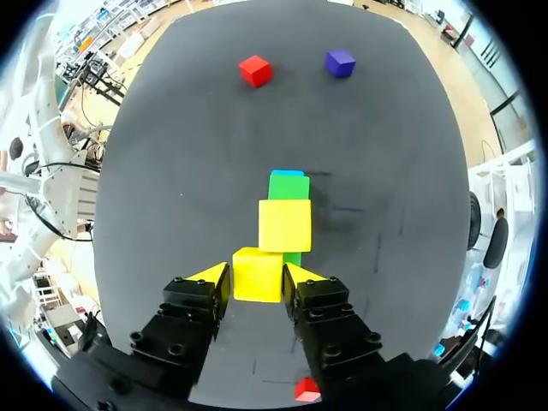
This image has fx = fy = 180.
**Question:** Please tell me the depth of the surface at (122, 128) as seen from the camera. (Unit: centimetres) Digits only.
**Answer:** 24.7

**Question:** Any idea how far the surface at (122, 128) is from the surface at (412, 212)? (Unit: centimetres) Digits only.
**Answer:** 47.9

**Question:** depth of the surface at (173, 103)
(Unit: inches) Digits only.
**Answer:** 9.1

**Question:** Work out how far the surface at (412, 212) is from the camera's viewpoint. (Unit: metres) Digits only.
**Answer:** 0.166

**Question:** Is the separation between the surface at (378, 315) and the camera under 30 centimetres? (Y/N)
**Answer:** Y

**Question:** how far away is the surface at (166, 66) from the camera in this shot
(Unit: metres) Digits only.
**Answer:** 0.251

